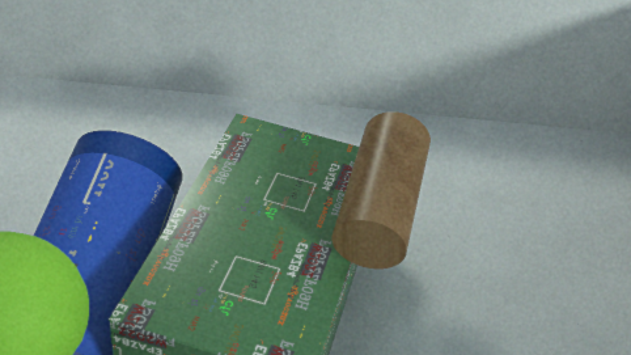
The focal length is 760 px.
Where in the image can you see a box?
(241,290)

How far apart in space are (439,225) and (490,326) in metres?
0.08

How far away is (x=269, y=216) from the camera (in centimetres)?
38.3

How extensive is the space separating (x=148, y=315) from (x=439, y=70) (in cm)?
29.6

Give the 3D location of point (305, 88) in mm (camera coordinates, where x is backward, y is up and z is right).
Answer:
(-582, 68, -7)

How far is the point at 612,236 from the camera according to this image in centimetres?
45.3

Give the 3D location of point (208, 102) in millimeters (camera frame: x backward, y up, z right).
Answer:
(-602, 59, -84)

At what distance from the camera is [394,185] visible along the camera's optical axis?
35.7 centimetres

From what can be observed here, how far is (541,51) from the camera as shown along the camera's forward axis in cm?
50.8

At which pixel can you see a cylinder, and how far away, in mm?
[382,191], 353 mm

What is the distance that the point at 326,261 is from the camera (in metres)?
0.37

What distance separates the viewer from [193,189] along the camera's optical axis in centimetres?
39.2

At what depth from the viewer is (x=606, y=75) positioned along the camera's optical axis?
506 millimetres

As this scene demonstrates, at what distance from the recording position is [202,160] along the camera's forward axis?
54.4cm
